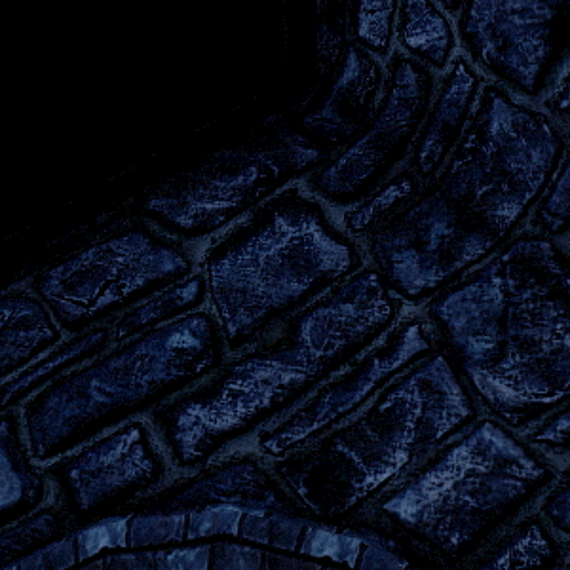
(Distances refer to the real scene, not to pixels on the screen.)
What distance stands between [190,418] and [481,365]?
4.57 feet

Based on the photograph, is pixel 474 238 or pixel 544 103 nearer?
pixel 544 103

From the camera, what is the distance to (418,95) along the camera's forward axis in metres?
3.26

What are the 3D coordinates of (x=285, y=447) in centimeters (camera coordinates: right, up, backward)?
(-2, -71, -293)

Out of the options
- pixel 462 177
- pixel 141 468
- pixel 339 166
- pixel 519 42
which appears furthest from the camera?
pixel 339 166

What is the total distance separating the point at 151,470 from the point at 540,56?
2.44 metres

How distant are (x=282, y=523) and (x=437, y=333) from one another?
45.9 inches

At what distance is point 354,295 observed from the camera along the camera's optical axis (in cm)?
326

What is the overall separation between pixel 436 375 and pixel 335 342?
481mm

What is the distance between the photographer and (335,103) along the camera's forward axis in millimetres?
3728

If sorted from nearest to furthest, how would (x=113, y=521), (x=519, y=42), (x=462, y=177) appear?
1. (x=519, y=42)
2. (x=113, y=521)
3. (x=462, y=177)

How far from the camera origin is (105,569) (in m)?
2.61

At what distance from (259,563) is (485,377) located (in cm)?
132

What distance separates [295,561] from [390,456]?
0.61 m

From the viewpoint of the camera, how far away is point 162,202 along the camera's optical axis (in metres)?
3.54

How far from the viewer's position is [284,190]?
3.57 meters

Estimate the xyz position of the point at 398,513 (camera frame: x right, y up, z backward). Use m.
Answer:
(0.45, -0.93, -2.82)

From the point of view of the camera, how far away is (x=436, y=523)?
2805mm

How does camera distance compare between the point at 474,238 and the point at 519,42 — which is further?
the point at 474,238

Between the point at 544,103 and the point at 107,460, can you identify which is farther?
the point at 107,460

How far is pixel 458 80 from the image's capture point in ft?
9.67

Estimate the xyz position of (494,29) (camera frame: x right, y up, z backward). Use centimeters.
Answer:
(88, 110, -258)

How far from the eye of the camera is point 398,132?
348cm
